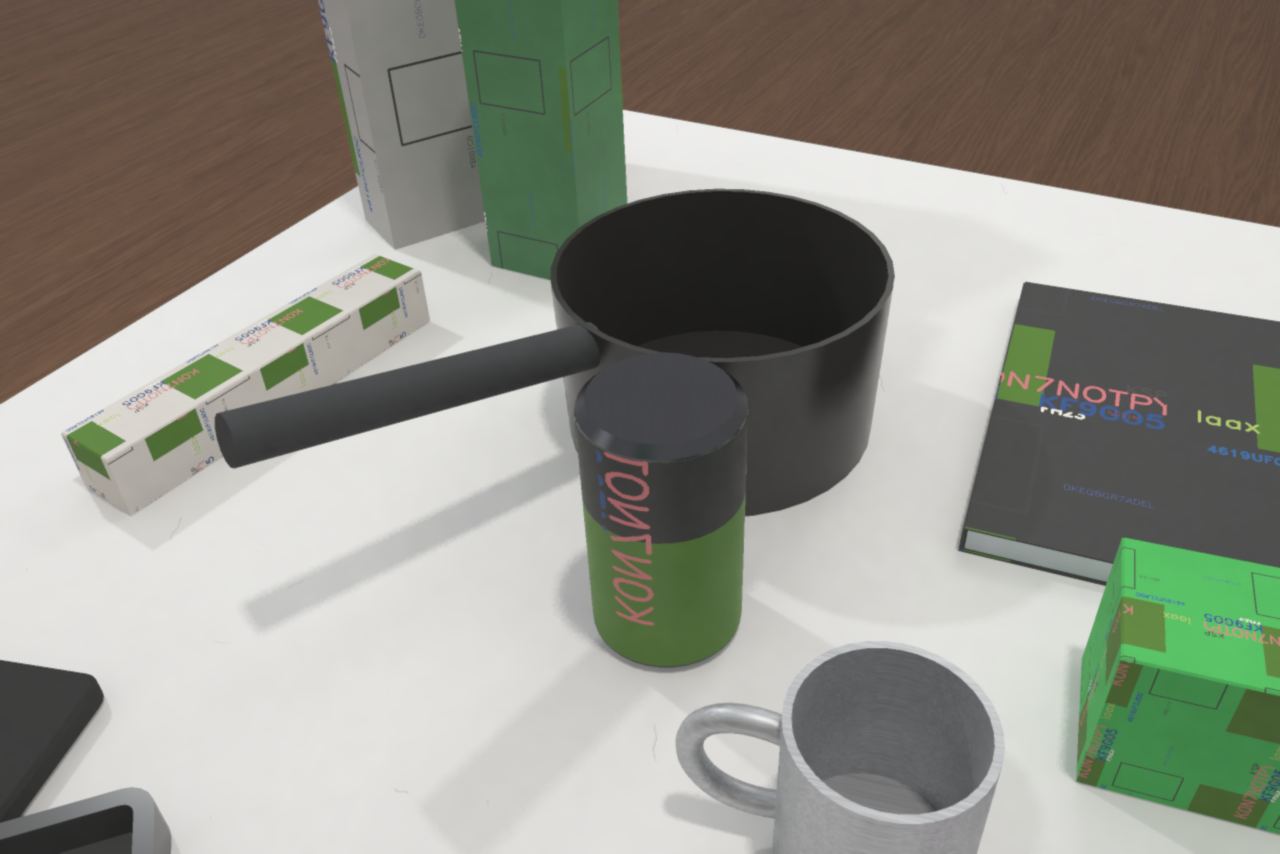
The mug at pixel (867, 752) — depth? Answer in a sentence. Answer: The mug at pixel (867, 752) sits 16 inches from the camera.
The pot at pixel (665, 301) — depth? Answer in a sentence. Answer: The pot at pixel (665, 301) sits 25 inches from the camera.
The can at pixel (664, 505) — depth? Answer in a sentence. Answer: The can at pixel (664, 505) sits 16 inches from the camera.
The spot at pixel (348, 374) — depth? Answer in a sentence. Answer: The spot at pixel (348, 374) sits 25 inches from the camera.
The box at pixel (241, 373) — depth? Answer in a sentence. Answer: The box at pixel (241, 373) sits 23 inches from the camera.
